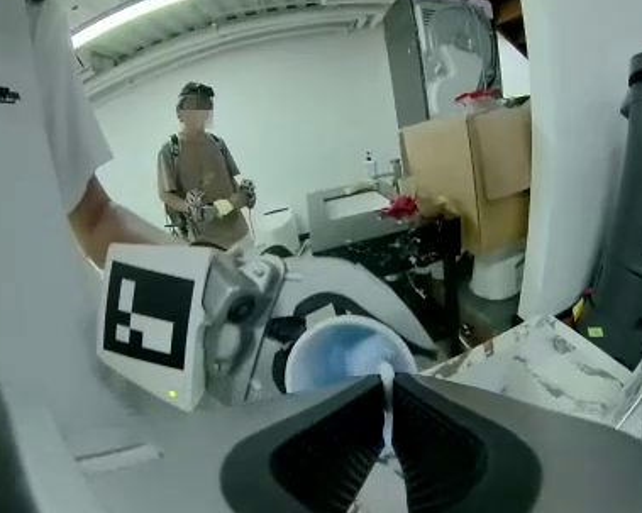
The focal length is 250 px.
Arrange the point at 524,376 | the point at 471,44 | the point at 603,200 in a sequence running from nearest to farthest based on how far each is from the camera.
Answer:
the point at 524,376, the point at 603,200, the point at 471,44

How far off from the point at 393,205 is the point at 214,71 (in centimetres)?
313.2

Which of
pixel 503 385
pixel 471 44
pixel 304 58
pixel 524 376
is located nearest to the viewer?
pixel 524 376

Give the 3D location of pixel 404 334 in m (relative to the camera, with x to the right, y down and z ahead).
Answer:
(0.047, 0.046, 0.140)

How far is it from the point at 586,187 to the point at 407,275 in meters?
0.986

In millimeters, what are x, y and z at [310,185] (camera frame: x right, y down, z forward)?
(-145, -886, 3184)

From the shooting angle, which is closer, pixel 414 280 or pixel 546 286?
pixel 546 286

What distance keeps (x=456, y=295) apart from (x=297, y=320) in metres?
1.038

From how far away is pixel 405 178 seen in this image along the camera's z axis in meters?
1.043

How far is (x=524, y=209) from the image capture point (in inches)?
26.29

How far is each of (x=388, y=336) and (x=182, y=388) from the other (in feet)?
0.387

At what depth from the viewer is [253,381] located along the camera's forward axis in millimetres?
159

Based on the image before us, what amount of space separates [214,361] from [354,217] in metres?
0.892

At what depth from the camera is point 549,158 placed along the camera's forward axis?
491 millimetres

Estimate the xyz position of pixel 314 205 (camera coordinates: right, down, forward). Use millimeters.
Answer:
(-39, -262, 1325)

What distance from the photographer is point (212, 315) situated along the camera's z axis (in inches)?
5.38

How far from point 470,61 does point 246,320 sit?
5.704ft

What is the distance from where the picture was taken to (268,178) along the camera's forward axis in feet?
10.366

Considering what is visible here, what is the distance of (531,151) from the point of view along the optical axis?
56.6 cm

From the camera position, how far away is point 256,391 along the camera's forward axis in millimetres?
158

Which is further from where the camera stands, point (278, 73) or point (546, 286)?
point (278, 73)

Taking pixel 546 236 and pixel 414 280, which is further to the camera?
pixel 414 280

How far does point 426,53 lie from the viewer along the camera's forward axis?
1094 millimetres
